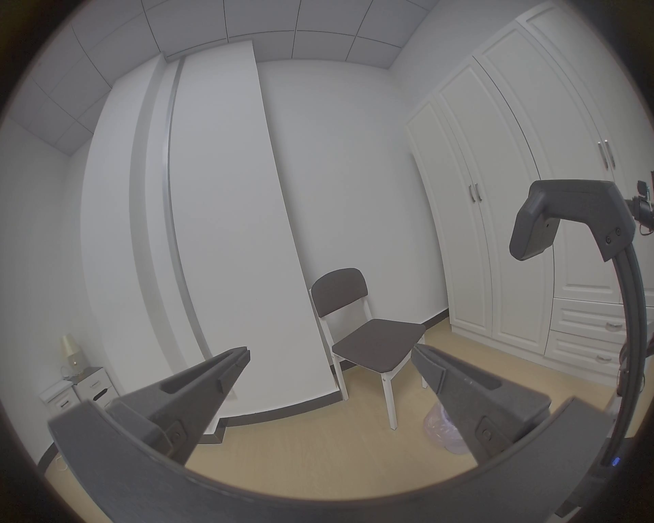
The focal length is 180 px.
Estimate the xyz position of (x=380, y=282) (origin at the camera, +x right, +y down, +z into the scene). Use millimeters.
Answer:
(411, 151, 1321)

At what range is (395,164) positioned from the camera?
4.445 feet

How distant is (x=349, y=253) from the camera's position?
1.262 m

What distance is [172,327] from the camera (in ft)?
2.397

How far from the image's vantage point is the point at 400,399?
820 millimetres

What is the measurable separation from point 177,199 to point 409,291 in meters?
1.729

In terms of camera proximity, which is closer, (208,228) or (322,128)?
(208,228)

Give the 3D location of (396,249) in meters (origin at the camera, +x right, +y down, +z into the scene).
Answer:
(0.551, -0.107, 1.350)

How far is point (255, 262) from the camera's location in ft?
2.786

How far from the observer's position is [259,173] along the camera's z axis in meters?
0.843

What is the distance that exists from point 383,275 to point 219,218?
1162 mm

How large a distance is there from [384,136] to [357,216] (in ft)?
2.792

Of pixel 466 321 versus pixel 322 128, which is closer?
pixel 466 321

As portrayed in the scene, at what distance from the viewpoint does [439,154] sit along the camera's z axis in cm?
93.1

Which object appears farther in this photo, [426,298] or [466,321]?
[426,298]

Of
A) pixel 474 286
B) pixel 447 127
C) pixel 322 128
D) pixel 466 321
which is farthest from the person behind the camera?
pixel 322 128

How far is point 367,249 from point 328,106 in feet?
4.248

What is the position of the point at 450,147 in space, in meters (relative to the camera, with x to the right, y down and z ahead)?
(0.772, -0.725, 0.838)

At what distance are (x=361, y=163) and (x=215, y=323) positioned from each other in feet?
4.889

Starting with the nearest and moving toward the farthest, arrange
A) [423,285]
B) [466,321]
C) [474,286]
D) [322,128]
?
[474,286] → [466,321] → [322,128] → [423,285]

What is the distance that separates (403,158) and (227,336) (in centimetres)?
189.1

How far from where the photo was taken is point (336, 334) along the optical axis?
4.038 feet

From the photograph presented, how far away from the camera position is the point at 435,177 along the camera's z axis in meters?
1.043
